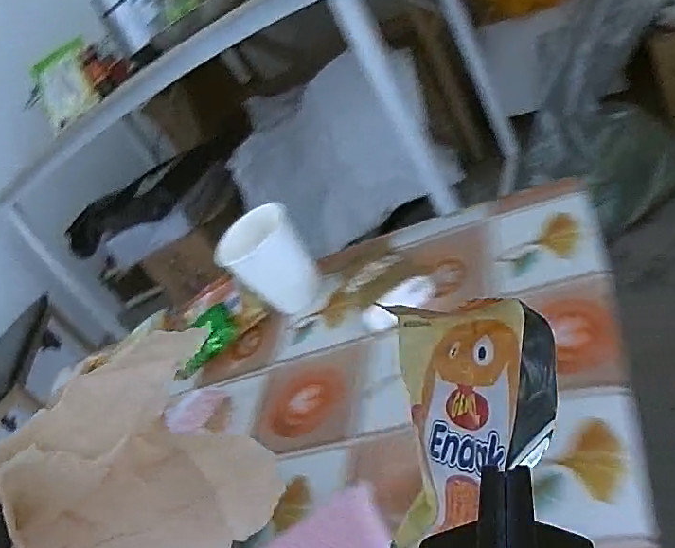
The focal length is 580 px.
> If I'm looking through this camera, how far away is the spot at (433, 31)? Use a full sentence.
The distance from the camera to the spot at (433, 31) is 144.0 centimetres.
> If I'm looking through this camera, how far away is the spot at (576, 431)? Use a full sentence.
The distance from the camera to the spot at (576, 431) is 28.6 centimetres.
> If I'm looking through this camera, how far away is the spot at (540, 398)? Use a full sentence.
The distance from the camera to the spot at (540, 398) is 12.2 centimetres.
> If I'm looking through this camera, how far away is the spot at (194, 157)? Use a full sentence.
The distance from the camera to the spot at (194, 157) is 152.9 centimetres.
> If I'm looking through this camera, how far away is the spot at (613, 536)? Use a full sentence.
The distance from the camera to the spot at (613, 536) is 23.4 centimetres.
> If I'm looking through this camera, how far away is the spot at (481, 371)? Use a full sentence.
The distance from the camera to the spot at (481, 371) is 12.6 centimetres.
